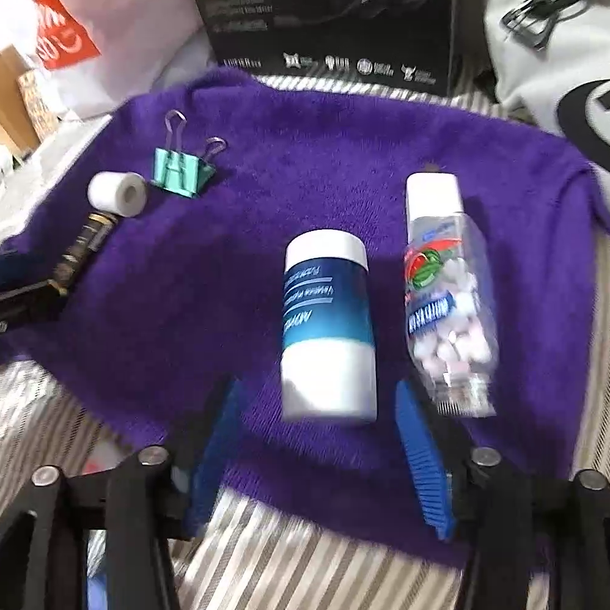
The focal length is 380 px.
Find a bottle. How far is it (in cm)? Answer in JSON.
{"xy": [329, 348], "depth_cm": 13.1}
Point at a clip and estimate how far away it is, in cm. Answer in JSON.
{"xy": [183, 174], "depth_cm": 22.1}
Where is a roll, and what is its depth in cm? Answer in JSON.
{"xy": [119, 193], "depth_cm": 21.1}
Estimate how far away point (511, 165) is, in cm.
17.9
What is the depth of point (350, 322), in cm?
13.7
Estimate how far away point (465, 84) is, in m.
0.256
